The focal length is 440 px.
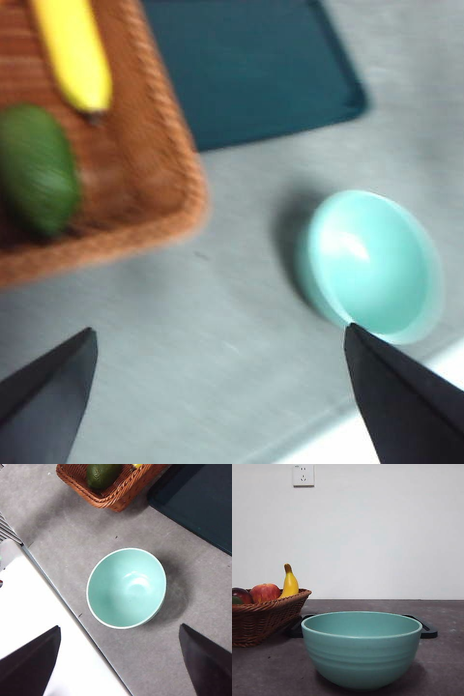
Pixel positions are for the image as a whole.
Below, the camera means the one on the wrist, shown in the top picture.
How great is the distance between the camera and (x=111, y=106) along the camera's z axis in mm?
341

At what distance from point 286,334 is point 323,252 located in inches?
3.32

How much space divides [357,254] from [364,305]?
5.1 cm

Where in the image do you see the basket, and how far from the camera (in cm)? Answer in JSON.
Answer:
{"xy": [128, 227], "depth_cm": 28.5}

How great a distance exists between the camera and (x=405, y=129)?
49.6 centimetres

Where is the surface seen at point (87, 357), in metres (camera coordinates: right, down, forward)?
(-0.038, 0.033, 0.114)

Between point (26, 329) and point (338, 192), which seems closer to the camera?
point (26, 329)

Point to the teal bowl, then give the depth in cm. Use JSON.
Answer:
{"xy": [370, 267], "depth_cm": 41.1}

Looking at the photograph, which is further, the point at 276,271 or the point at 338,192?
the point at 338,192

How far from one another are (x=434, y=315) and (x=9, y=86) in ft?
1.368

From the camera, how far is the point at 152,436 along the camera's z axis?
0.978 feet

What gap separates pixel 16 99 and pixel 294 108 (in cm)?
25.2

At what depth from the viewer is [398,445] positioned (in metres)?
0.093

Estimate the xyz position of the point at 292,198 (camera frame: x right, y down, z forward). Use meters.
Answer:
(0.055, -0.032, 0.404)

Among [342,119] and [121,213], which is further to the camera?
[342,119]

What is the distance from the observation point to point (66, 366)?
0.100m

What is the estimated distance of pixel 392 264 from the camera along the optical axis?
0.400 metres

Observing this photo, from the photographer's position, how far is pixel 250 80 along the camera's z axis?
1.401 ft

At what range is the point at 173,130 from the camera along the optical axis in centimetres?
30.7
